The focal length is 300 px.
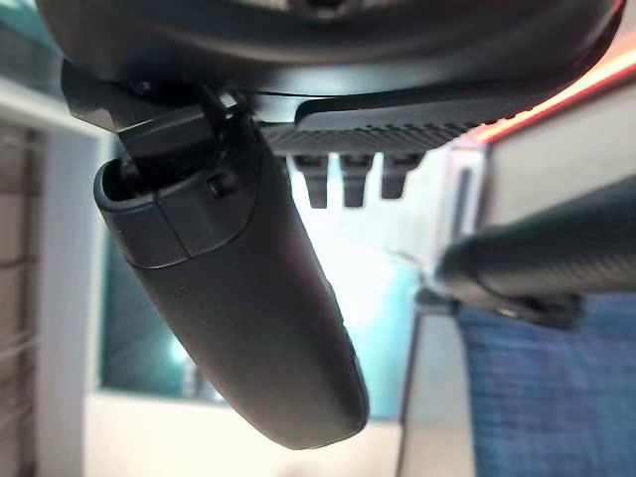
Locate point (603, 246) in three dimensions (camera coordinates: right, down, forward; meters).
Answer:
(0.097, -0.001, 0.101)

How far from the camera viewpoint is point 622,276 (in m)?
0.10

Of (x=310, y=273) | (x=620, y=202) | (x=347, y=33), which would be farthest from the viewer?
(x=620, y=202)

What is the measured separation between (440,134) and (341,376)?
64 mm

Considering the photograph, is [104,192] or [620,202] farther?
[620,202]

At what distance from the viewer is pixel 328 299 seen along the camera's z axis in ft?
0.23

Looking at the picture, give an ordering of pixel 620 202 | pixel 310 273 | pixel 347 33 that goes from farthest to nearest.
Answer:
pixel 620 202, pixel 310 273, pixel 347 33

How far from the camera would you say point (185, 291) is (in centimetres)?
5.7

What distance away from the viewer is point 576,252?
0.361 feet

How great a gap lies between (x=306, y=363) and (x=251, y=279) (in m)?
0.03

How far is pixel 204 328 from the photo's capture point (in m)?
0.06

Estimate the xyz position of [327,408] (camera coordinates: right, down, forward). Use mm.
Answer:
(3, 42, 80)

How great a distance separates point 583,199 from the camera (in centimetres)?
11.4

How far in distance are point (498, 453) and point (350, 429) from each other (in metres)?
0.14

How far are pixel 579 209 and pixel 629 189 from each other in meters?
0.02

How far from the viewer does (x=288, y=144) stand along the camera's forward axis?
0.255ft

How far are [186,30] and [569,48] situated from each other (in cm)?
5.6

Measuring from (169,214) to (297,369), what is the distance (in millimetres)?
45

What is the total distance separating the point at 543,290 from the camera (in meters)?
0.13

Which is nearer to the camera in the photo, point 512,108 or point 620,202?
point 512,108

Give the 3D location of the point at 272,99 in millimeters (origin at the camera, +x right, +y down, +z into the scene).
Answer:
(-8, -27, 54)

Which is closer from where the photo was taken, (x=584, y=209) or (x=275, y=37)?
(x=275, y=37)

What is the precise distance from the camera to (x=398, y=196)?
13.8 cm
